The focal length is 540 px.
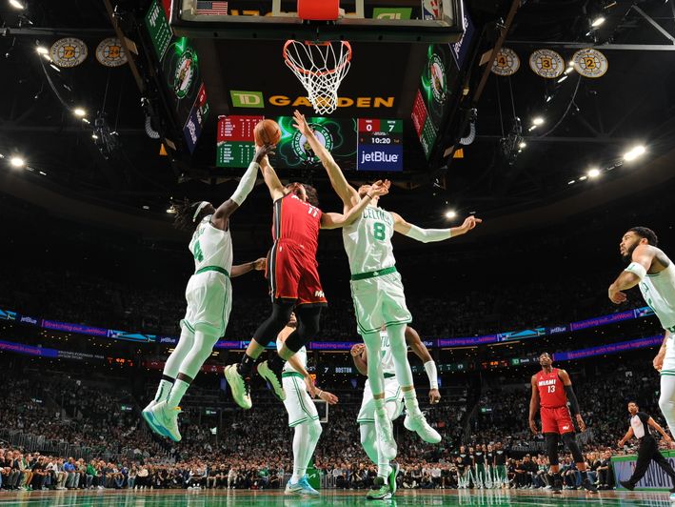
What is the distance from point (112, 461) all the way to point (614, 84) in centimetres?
2426

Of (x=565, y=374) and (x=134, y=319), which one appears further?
(x=134, y=319)

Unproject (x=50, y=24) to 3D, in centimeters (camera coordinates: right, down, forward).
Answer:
(-695, -555, 1303)

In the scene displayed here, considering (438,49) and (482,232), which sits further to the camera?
(482,232)

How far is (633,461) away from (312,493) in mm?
9829

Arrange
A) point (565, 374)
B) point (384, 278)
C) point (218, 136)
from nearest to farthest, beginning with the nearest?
point (384, 278)
point (565, 374)
point (218, 136)

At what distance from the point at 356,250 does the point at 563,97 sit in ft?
45.5

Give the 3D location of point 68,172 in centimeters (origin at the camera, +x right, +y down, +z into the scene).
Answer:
(-1097, -331, 2188)

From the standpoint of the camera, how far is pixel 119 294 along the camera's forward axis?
107 ft

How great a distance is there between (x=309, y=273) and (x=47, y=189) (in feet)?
78.2

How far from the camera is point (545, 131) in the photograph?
17496 millimetres

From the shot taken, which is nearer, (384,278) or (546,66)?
(384,278)

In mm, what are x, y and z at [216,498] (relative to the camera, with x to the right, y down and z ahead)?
(-1374, 2784, 6116)

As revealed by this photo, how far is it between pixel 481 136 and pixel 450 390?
2220cm

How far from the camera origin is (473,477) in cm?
1989

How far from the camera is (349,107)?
11830 millimetres

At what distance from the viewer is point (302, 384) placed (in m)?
6.78

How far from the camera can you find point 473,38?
8.08 m

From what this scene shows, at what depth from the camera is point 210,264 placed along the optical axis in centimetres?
532

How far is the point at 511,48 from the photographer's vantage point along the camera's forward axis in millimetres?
11618

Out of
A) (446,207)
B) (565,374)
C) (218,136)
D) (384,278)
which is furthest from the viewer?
(446,207)

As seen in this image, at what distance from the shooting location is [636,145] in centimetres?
1762

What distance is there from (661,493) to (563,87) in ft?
38.8
